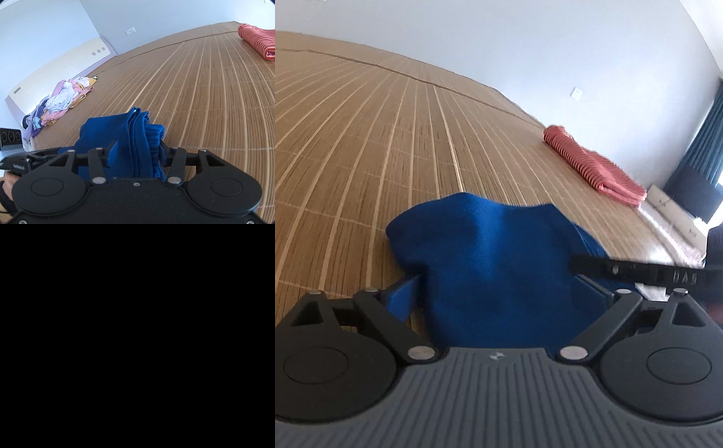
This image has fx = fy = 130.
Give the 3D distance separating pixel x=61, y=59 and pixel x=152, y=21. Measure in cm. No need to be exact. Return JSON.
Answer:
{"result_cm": 136}
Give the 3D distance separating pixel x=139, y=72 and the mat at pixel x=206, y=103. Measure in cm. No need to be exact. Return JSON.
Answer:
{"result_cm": 36}
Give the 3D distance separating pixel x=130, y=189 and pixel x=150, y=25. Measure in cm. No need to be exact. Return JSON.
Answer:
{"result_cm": 189}
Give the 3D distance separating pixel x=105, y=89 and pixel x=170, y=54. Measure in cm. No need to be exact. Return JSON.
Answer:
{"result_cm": 32}
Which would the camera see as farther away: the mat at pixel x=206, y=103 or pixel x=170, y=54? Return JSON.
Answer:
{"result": "pixel x=170, y=54"}
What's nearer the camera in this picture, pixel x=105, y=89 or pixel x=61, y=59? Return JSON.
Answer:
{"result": "pixel x=105, y=89"}
